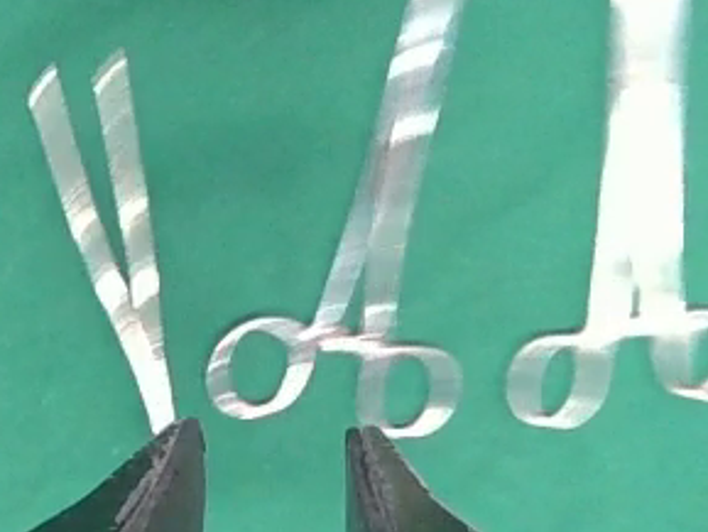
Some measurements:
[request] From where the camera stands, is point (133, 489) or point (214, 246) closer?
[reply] Point (133, 489)
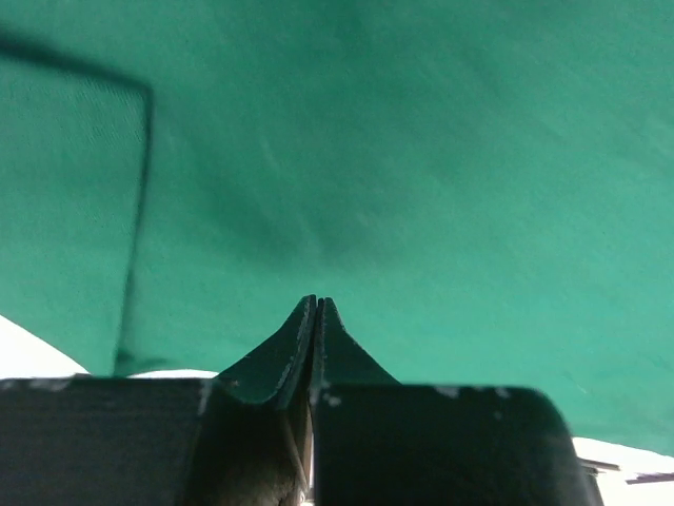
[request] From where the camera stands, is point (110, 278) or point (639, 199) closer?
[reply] Point (639, 199)
